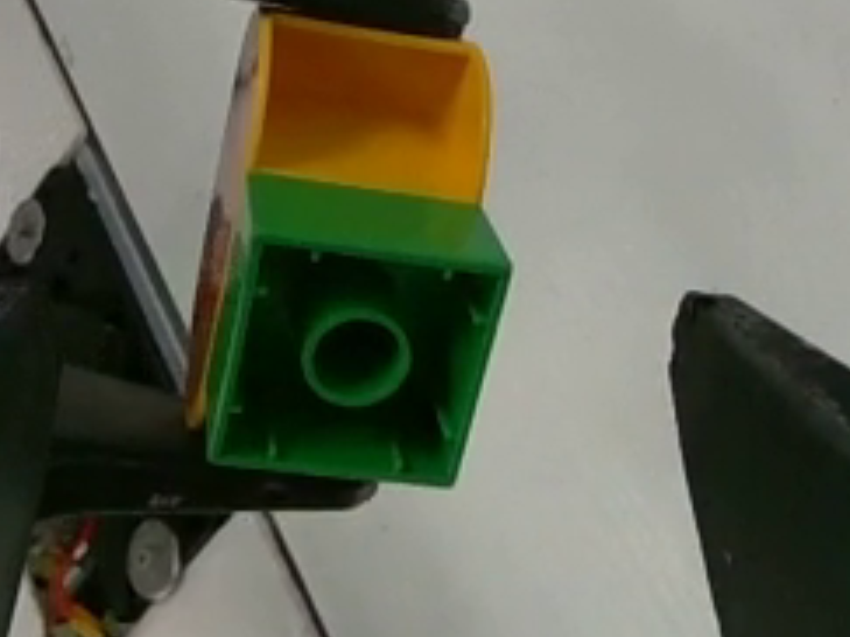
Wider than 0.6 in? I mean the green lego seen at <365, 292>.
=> Yes.
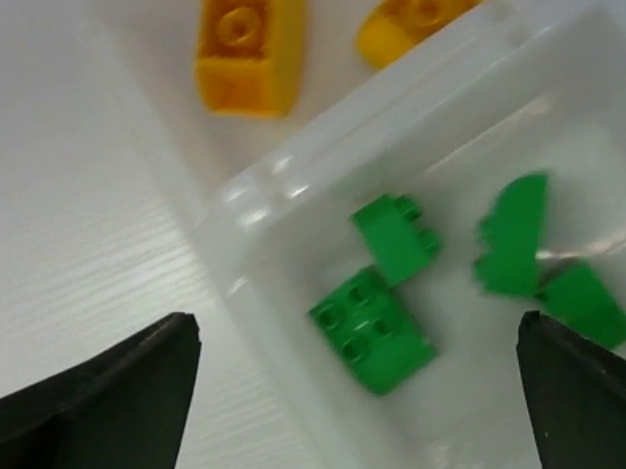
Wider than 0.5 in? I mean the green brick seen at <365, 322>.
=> Yes.
